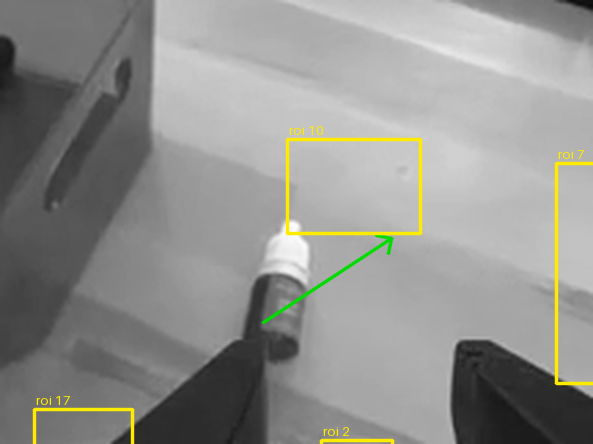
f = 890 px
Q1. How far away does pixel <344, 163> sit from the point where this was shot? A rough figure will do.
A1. I'd estimate 34 centimetres.

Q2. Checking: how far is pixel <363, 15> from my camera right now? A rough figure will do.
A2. The depth is 39 centimetres.

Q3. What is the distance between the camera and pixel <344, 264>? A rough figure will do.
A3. The depth is 32 centimetres.

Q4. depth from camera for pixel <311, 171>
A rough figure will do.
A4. Estimated at 34 centimetres.

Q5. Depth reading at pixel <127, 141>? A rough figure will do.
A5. It's about 31 centimetres away.

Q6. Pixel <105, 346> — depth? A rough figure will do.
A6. I'd estimate 30 centimetres.

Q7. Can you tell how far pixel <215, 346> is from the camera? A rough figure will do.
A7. It's roughly 30 centimetres from the lens.

